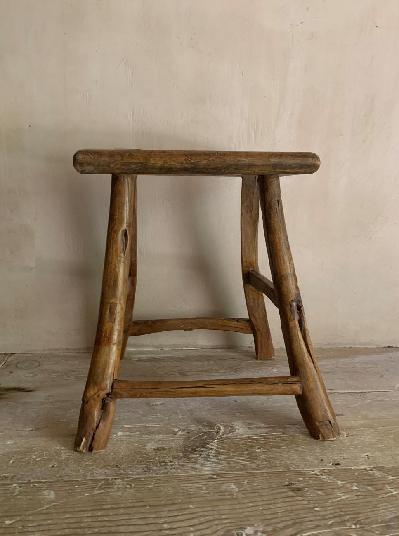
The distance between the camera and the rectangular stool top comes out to 41.6 inches.
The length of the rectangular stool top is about 15.7 inches.
